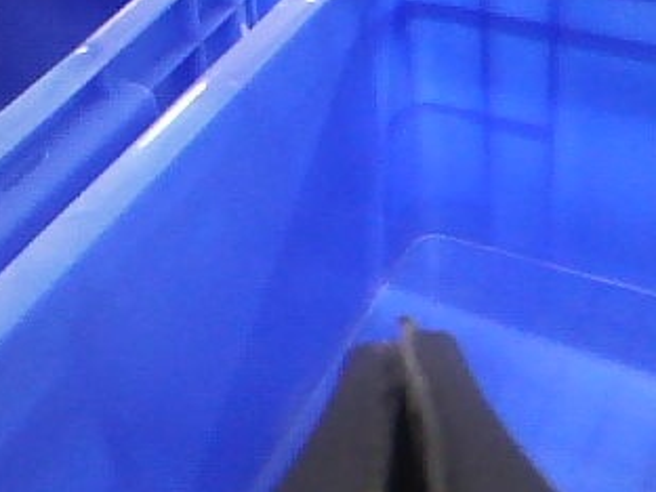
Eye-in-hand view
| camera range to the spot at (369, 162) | 17 in. |
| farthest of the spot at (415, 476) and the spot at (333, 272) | The spot at (333, 272). |
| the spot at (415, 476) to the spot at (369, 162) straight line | 13 in. |
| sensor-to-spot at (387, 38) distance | 16 in. |
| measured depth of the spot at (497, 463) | 3 in. |
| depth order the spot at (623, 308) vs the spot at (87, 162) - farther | The spot at (623, 308). |
